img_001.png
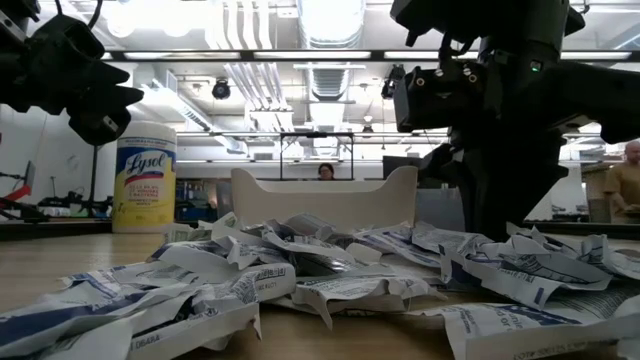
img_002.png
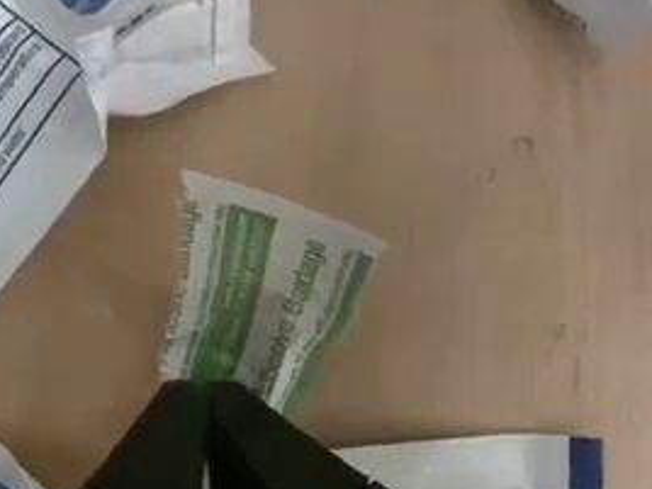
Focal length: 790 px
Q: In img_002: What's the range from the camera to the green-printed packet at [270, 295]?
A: 10.9 cm
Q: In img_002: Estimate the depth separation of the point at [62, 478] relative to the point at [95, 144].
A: 2.2 cm
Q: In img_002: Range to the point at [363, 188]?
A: 11.0 cm
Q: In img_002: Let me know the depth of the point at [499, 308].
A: 11.3 cm
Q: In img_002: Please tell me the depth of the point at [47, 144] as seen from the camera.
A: 8.2 cm
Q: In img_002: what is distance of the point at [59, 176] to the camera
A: 8.2 cm
